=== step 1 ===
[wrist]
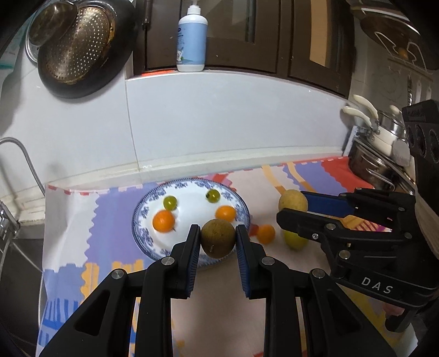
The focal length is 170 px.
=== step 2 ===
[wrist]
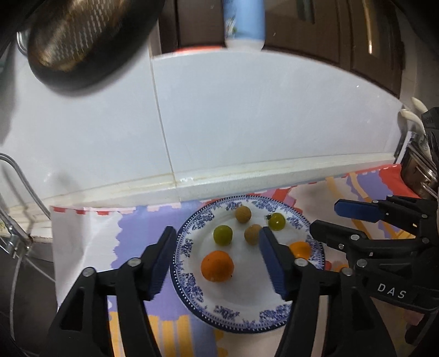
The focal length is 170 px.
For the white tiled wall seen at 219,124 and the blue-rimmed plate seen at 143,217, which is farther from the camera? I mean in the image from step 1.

the white tiled wall

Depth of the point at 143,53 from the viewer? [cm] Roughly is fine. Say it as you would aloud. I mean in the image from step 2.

fourteen centimetres

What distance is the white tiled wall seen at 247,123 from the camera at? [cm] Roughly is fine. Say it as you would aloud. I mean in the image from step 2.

twenty-four centimetres

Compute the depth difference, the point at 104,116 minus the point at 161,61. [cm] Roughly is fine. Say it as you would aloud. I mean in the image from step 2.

three centimetres

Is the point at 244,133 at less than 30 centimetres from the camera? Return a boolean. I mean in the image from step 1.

false

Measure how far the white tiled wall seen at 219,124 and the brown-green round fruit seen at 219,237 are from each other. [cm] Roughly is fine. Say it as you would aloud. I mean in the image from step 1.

thirty centimetres

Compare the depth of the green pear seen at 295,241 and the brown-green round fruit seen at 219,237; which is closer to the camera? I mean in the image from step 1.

the brown-green round fruit

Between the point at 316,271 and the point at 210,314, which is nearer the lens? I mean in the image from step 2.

the point at 316,271

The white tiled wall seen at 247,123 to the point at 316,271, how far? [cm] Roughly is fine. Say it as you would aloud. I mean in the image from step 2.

twenty-two centimetres

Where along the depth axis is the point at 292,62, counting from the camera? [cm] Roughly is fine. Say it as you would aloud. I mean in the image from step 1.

thirty-five centimetres

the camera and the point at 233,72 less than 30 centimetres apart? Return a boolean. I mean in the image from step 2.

true

